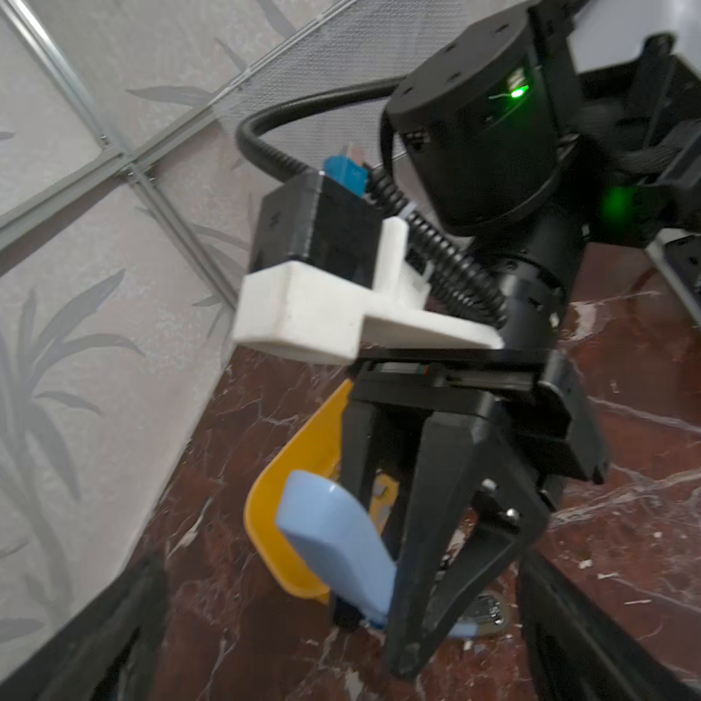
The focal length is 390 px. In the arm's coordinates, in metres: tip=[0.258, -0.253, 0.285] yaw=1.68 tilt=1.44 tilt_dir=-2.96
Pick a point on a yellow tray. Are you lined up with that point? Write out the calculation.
Yellow tray: at (309, 454)
Spot straight below the gripper: (428, 664)
Gap right in the picture ≈ -0.158 m
Gap up in the picture ≈ 0.271 m
Picture right, in the arm's axes = (cos(yaw), sin(yaw)) = (cos(1.68), sin(1.68)) = (-0.109, 0.994)
Picture up, in the arm's axes = (-sin(yaw), cos(yaw)) = (-0.994, -0.109)
Move = gap right · picture right + gap up · picture up = -0.158 · (-0.109, 0.994) + 0.271 · (-0.994, -0.109) = (-0.252, -0.187) m
New position = tip + move = (0.258, -0.253) + (-0.252, -0.187) = (0.006, -0.440) m
Length of the move = √((-0.252)² + (-0.187)²) = 0.314 m
Lined up (within 0.02 m)? 0.314 ≥ 0.02, so no
